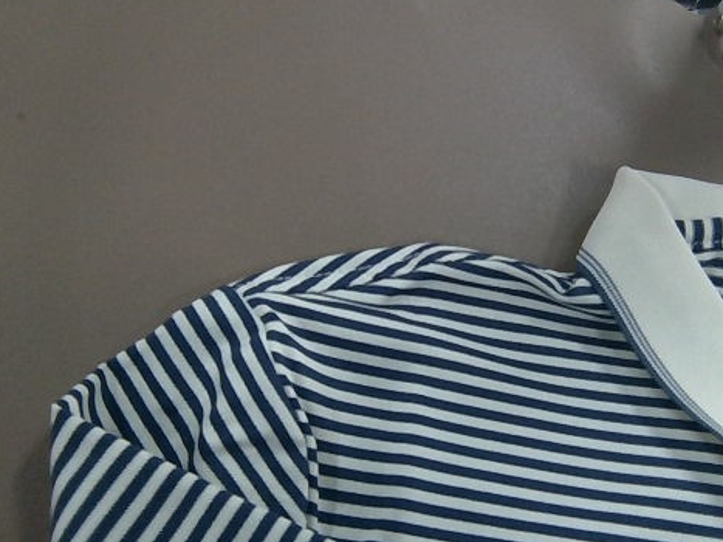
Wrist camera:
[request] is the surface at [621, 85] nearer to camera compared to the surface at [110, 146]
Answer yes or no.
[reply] No
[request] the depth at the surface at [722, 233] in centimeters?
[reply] 24.8
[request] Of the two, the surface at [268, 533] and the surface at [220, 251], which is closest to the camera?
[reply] surface at [268, 533]
